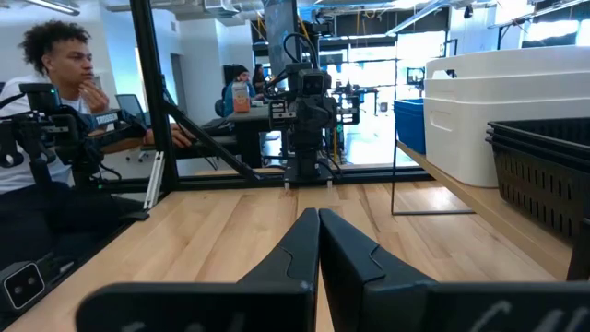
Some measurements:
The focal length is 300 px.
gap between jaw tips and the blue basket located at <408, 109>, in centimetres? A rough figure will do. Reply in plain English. The blue basket located at <408, 109> sits 39 centimetres from the gripper's fingertips.
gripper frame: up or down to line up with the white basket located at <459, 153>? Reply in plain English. To aim directly at the white basket located at <459, 153>, the end effector must shift, in its own frame, down.
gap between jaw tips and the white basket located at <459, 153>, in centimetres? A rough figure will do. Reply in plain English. The white basket located at <459, 153> sits 25 centimetres from the gripper's fingertips.
